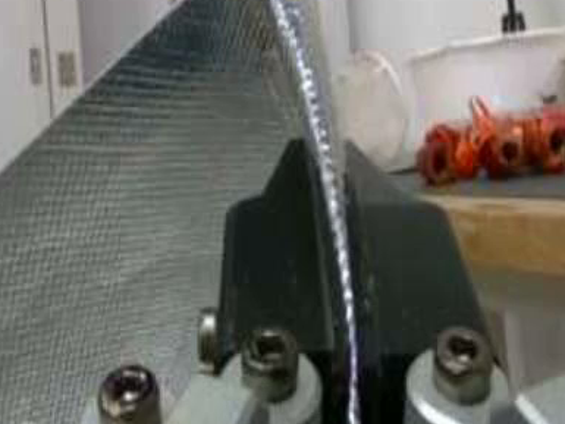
**Question:** What's the depth to the surface at <332, 147>?
**Answer:** Somewhere near 5.0 inches.

**Question:** Please report the distance between the lens and the surface at <350, 21>.
**Answer:** Looks like 63.5 inches.

**Question:** I'm wondering how far the surface at <332, 147> is from the surface at <350, 21>.
**Answer:** My estimate is 60.1 inches.

**Question:** How far is the surface at <509, 97> beyond the surface at <530, 212> as seen from the camera?
**Answer:** by 16.8 inches

**Question:** How far does the surface at <112, 19> lie from the point of view of this shot?
**Answer:** Its depth is about 52.4 inches.

**Question:** Find the distance between the surface at <485, 166> and the camera.
**Answer:** It's 18.8 inches away.

